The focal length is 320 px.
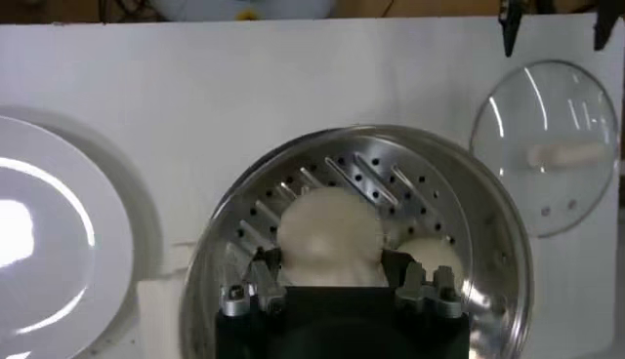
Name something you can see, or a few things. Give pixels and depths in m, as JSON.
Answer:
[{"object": "baozi", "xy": [327, 237], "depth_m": 0.218}]

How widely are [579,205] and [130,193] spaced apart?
0.71 metres

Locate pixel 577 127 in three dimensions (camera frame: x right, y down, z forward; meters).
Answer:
(0.437, -0.089, 0.529)

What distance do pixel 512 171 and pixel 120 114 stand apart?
0.58 meters

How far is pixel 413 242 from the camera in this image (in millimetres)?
323

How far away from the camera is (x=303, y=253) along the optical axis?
217 mm

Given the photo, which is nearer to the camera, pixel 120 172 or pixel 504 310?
pixel 504 310

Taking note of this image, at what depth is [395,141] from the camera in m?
0.31

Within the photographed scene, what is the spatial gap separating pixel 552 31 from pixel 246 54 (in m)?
0.48

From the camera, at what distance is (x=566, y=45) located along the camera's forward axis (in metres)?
0.51

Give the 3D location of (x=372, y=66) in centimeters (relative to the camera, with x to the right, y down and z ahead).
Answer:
(8.0, -16.2, 45.4)

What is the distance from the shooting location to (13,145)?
0.37 m

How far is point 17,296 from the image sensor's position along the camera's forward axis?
391 millimetres

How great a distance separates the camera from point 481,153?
502 millimetres

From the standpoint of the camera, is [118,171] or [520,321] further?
[118,171]

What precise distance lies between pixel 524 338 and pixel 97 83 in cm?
52.8

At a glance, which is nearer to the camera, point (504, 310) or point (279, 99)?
point (504, 310)

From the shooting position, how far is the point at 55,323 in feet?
1.31
